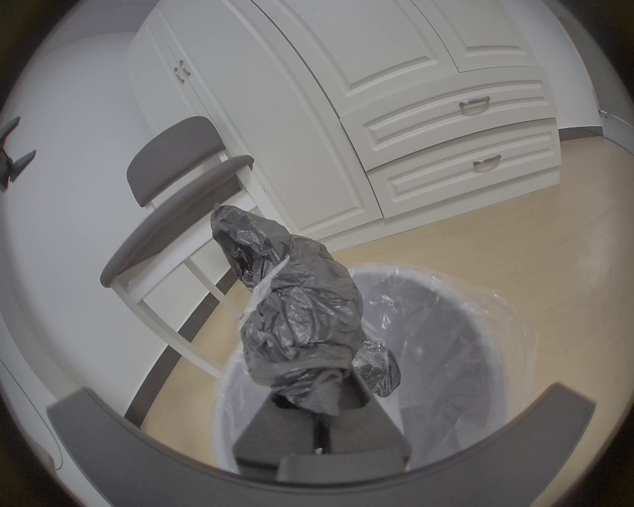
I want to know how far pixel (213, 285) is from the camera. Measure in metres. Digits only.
0.623

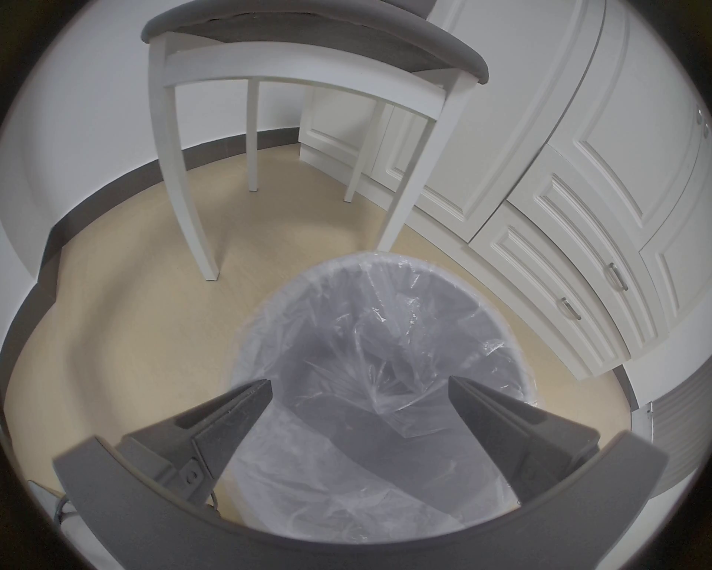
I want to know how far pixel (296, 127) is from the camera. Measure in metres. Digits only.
0.819

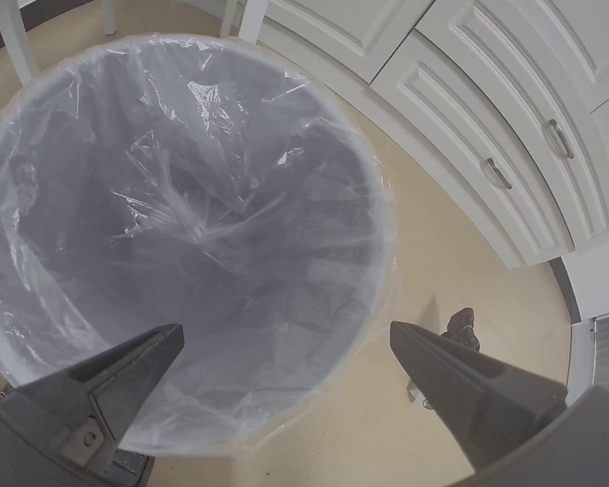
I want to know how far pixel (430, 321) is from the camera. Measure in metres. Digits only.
0.445

